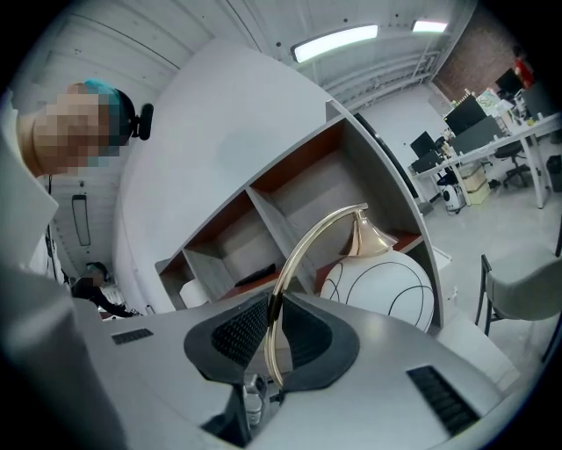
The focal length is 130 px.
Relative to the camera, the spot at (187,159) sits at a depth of 53.2 centimeters.
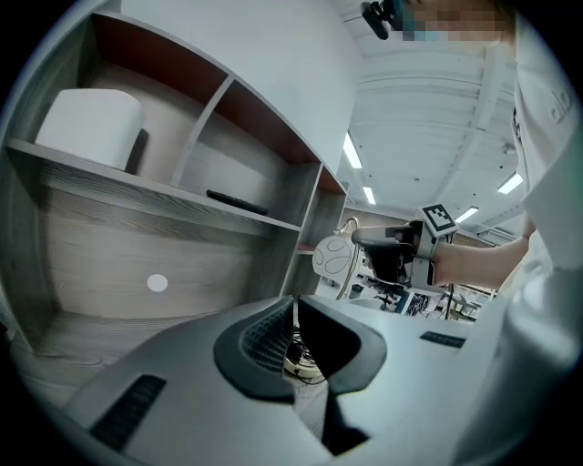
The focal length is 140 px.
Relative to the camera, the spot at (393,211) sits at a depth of 397.5 centimeters.
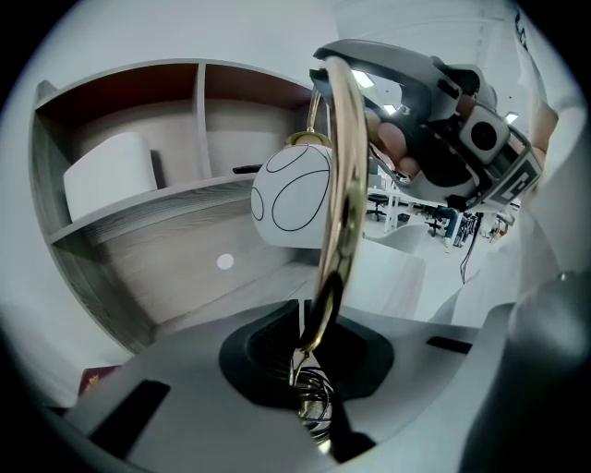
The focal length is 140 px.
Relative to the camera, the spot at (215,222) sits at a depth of 34.5 centimeters.
